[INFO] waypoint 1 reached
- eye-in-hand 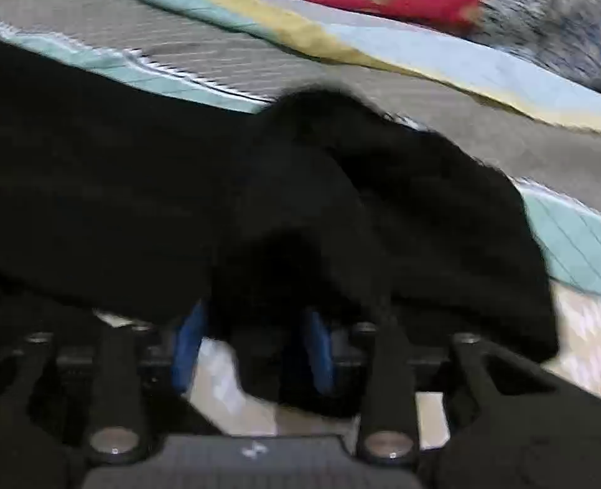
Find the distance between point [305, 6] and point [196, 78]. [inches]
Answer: ~8.0 inches
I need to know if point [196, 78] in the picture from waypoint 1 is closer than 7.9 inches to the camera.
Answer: nope
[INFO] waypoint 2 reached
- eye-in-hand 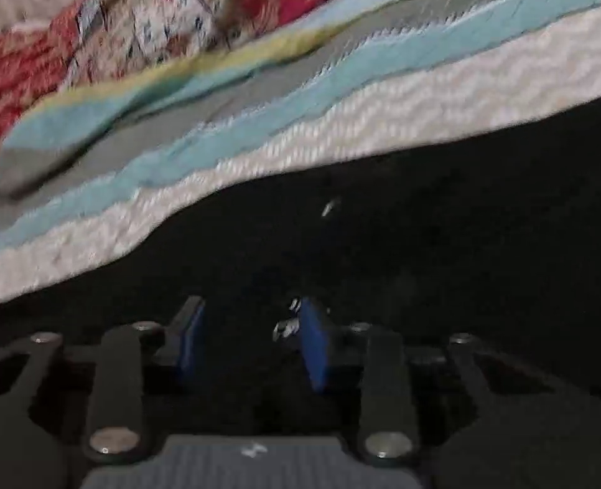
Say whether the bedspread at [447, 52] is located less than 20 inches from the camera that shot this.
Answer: yep
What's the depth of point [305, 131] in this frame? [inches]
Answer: Close to 16.2 inches.
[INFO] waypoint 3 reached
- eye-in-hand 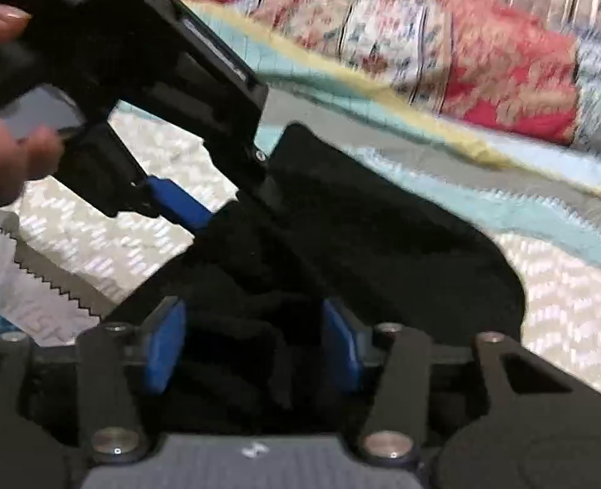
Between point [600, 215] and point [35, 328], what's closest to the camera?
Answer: Point [35, 328], I think.
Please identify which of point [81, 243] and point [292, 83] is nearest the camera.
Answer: point [81, 243]
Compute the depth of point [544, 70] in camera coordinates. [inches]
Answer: I'd say 25.6 inches.
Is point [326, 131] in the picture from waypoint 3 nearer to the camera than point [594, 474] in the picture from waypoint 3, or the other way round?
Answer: The closer one is point [594, 474] in the picture from waypoint 3.
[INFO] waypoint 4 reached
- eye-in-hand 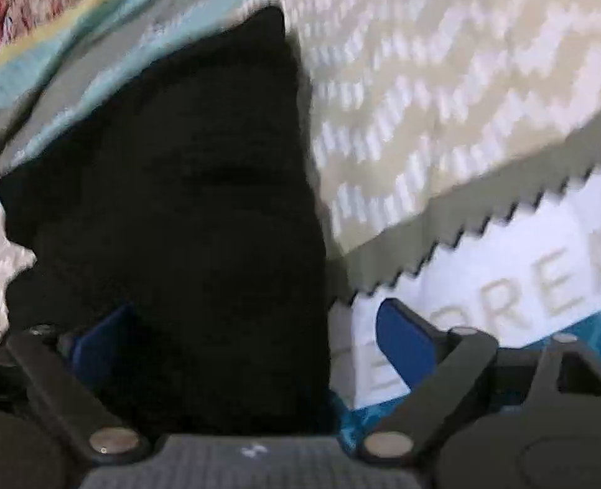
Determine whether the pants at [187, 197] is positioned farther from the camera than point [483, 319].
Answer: yep
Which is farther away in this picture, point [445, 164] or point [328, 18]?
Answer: Point [328, 18], I'd say.
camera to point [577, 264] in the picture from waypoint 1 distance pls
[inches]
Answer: Approximately 11.6 inches.
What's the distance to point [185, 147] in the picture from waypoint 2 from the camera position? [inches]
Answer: Roughly 21.2 inches from the viewpoint.
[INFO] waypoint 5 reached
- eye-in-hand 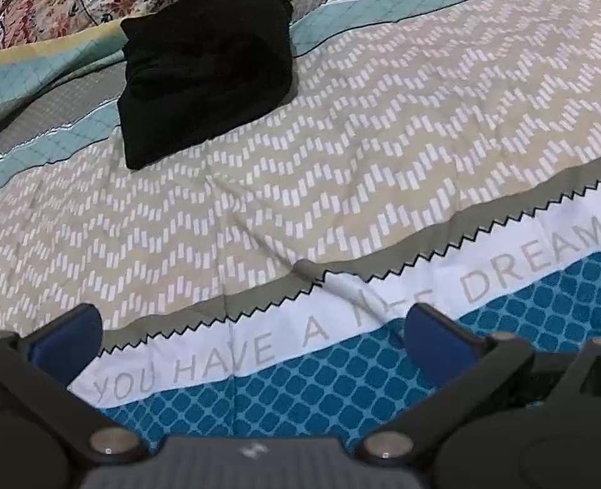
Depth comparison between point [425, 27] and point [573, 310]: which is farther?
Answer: The farther one is point [425, 27].
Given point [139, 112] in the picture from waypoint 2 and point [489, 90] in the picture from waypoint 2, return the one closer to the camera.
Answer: Closer: point [489, 90] in the picture from waypoint 2
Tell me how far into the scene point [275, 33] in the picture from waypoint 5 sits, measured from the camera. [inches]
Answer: Maybe 16.1 inches.
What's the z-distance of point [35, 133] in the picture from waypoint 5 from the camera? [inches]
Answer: About 23.1 inches from the camera.
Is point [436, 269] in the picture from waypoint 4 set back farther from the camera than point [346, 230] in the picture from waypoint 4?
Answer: nope
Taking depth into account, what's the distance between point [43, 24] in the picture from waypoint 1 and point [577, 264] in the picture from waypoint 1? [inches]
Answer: I get 22.8 inches.
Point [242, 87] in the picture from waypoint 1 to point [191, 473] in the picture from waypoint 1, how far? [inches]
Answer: Approximately 15.0 inches.
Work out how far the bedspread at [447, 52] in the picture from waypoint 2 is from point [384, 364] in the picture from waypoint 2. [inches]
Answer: I'd say 14.3 inches.
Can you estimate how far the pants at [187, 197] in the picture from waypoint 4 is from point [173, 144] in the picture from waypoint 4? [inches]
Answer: Roughly 1.0 inches in a straight line.
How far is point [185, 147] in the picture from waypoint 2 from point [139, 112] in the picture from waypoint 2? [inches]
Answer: roughly 8.6 inches
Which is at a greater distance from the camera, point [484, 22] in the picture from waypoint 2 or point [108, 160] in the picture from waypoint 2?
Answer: Point [108, 160] in the picture from waypoint 2 is further.
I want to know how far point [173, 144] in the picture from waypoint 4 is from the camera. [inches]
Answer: 7.4 inches or so.
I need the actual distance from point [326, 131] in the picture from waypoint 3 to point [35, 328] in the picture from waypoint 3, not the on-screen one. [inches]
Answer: It comes to 18.8 inches.
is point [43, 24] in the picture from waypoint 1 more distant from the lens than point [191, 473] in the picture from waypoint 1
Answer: yep
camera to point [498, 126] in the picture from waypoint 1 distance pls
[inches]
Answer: Close to 15.9 inches.
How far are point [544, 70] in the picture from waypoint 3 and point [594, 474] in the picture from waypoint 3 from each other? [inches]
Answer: Somewhere around 30.1 inches.
